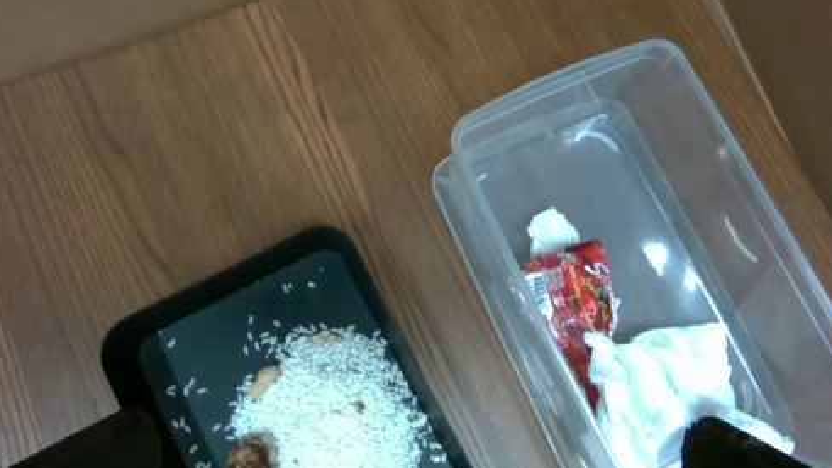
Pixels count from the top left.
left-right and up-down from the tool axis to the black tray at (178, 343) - 18cm to the left; 17cm down
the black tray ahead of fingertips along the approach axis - 26cm
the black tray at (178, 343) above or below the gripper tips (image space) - above
